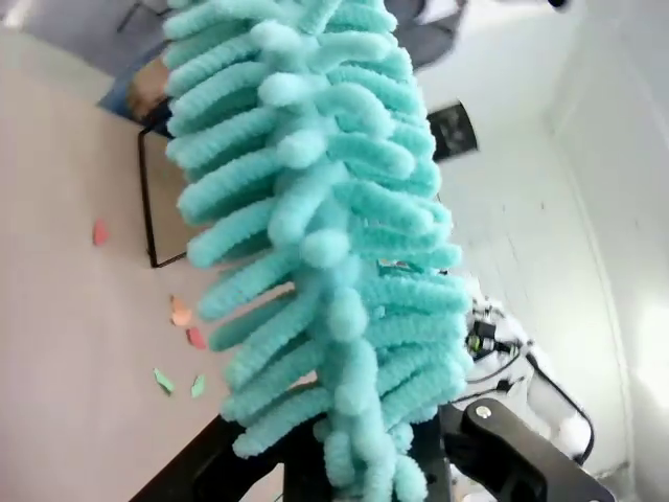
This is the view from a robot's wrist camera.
(1) Compute the depth of the spot at pixel (631,449) in camera coordinates. Give it in cm.
Solution: The depth is 275.9 centimeters.
(2) What's the camera's distance to the spot at pixel (583,291) in cm?
Solution: Approximately 319.3 centimeters.
(3) I'm checking: the spot at pixel (54,144) further than 60 centimeters from the camera?
Solution: No
(4) Does the spot at pixel (211,402) or the spot at pixel (509,263) sit farther from the camera?
Solution: The spot at pixel (509,263) is more distant.
